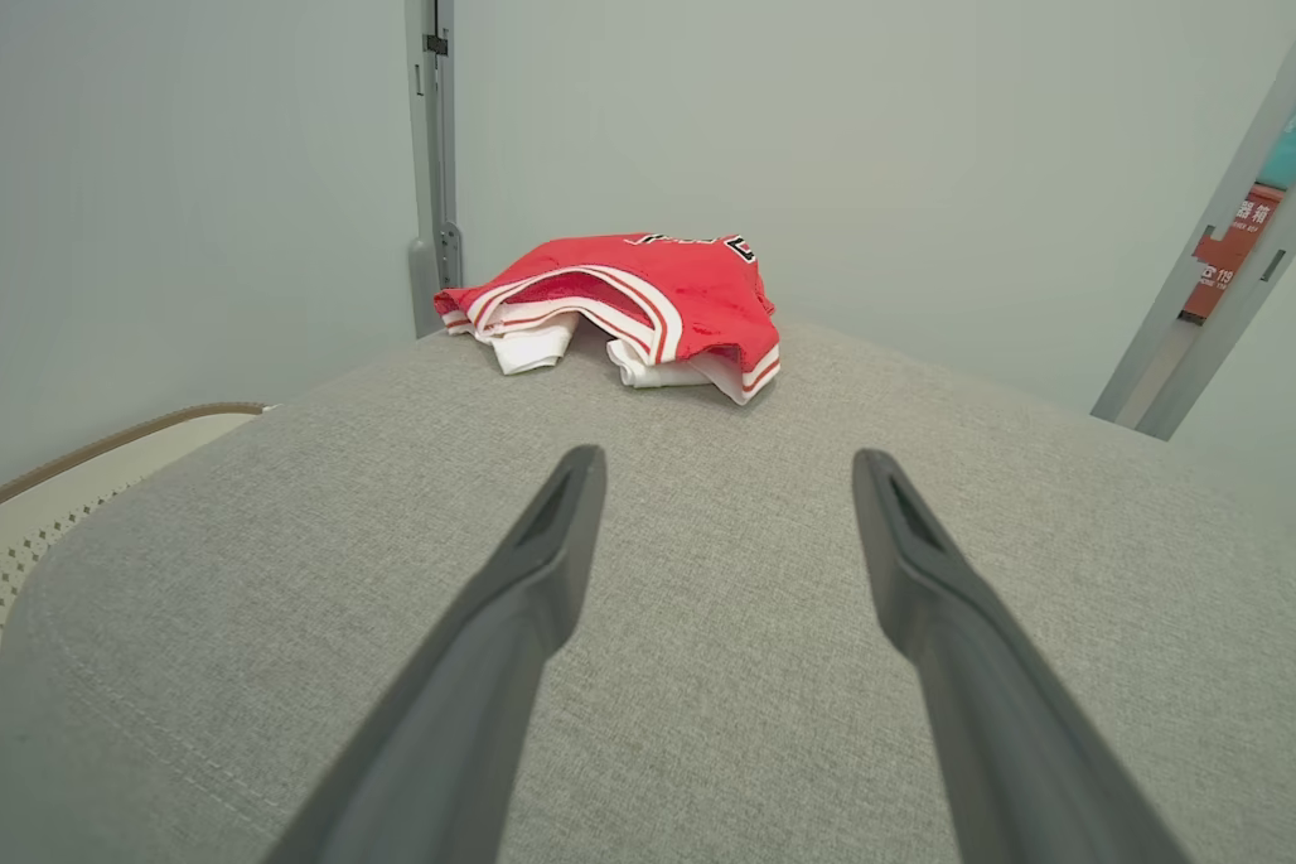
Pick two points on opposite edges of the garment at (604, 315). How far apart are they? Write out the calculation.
Actual size ≈ 23.2 cm
Edges: (437, 310), (770, 321)
Size in pixels = √((770 - 437)² + (321 - 310)²) = 333 px
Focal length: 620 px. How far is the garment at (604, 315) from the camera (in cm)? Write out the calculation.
Distance = focal length · actual size / size in pixels = 620 · 23.2 / 333 = 43.2 cm
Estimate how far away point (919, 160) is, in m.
0.712
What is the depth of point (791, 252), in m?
0.813
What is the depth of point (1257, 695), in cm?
25.6
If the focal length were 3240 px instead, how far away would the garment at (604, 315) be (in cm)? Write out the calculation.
Distance = focal length · actual size / size in pixels = 3240 · 23.2 / 333 = 225.7 cm
